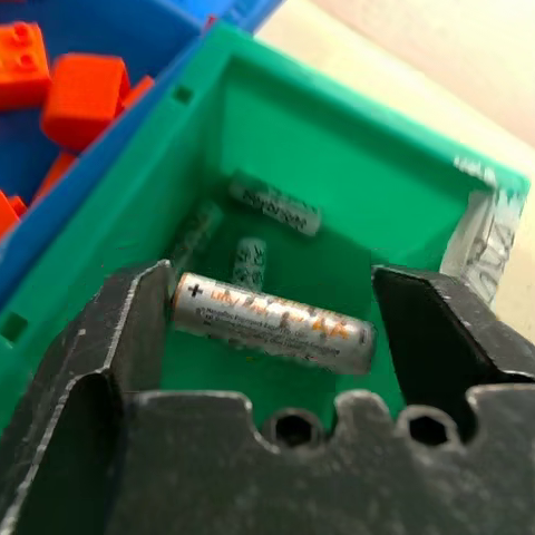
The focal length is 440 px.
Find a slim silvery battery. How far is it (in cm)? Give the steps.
Location: (273, 324)
Opposite edges: (173, 298), (373, 353)
Size in pixels = sqrt((373 - 173)^2 + (353 - 298)^2) = 207 px
Real size ≈ 5.1 cm
Distance from the camera = focal length * real size / size in pixels = 440 * 5.1 / 207 = 10.8 cm
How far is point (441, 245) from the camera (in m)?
0.182
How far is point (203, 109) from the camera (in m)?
0.153
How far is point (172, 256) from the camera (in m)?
0.194
